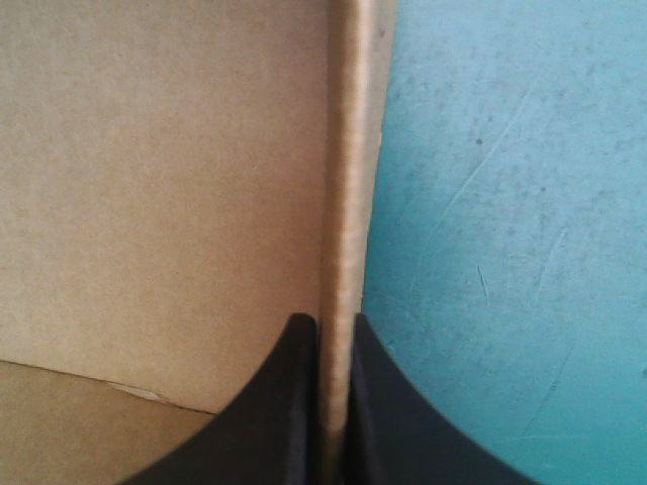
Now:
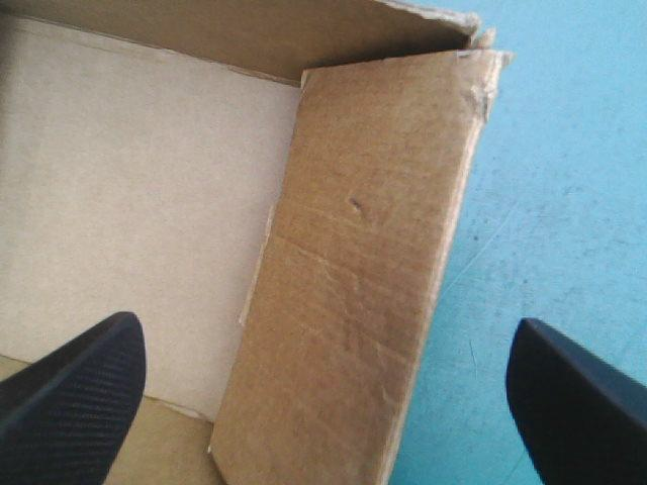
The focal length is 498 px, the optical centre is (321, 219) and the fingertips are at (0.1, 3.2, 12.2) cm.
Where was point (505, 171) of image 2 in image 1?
[512, 51]
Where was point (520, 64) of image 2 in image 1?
out of view
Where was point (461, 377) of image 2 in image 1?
[470, 311]
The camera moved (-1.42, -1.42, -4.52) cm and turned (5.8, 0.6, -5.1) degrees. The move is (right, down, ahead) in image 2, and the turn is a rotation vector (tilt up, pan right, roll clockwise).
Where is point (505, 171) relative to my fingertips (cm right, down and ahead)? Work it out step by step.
In image 1: (512, 51)
Lens distortion: small
Without the rotation = (512, 51) rotated by (-5.8, -0.6, 5.1) degrees = (513, 123)
Disparity in y = 123 - 171 = -48 px
Pixels from centre = 123 - 219 = -96 px
Depth = (focal length * move down - pixels from centre * move ahead) / disparity = (498 * (-1.42) - (-96) * (-4.52)) / (-48) = (-707.16 - 433.92) / (-48) = -1141.08 / (-48) = 23.8 cm
Right of the camera = (x - centre x) * depth / focal length = (505 - 321) * 23.8 / 498 = 8.8 cm
Down from the camera = (y - centre y) * depth / focal length = (171 - 219) * 23.8 / 498 = -2.3 cm
Offset = (right, down, depth) - fingertips = (8.8, -2.3, 23.8) - (0.1, 3.2, 12.2) = (8.7, -5.5, 11.6) cm
Between the fingers? no
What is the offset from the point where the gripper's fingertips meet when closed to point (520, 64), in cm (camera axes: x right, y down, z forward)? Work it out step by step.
In image 1: out of view, so can't triangulate
Depth ≈ 23.7 cm
Right of the camera ≈ 9.3 cm
Down from the camera ≈ -7.3 cm
Offset = (right, down, depth) - fingertips = (9.3, -7.3, 23.7) - (0.1, 3.2, 12.2) = (9.2, -10.5, 11.5) cm
Between the fingers? no
